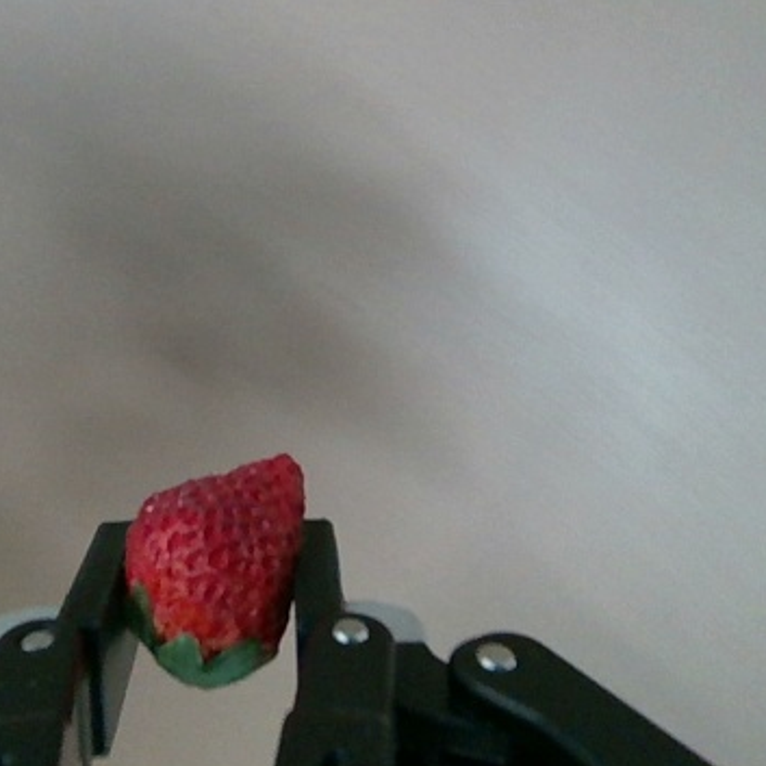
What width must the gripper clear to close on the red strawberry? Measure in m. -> 0.027
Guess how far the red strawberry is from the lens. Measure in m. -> 0.131
